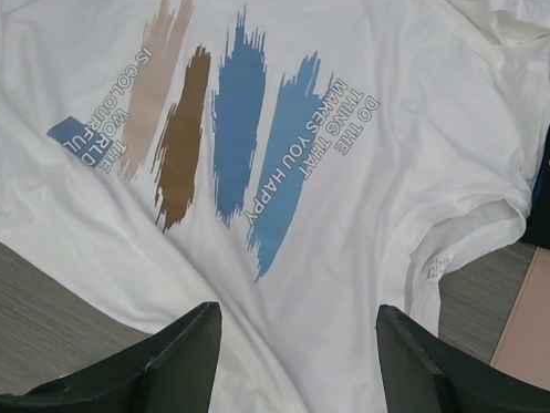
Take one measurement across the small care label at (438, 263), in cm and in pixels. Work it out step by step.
Actual size ≈ 2.6 cm
Opposite edges: (428, 281), (445, 253)
Size in the image = √((445 − 428)² + (281 − 253)²) = 33 px
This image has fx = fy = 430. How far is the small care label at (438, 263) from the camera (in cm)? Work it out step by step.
Distance = focal length × actual size / size in the image = 430 × 2.6 / 33 = 33.9 cm
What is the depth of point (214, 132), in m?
0.393
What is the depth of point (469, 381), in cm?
8.1
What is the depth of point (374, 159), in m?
0.385
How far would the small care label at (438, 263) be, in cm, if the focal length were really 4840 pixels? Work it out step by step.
Distance = focal length × actual size / size in the image = 4840 × 2.6 / 33 = 381.3 cm
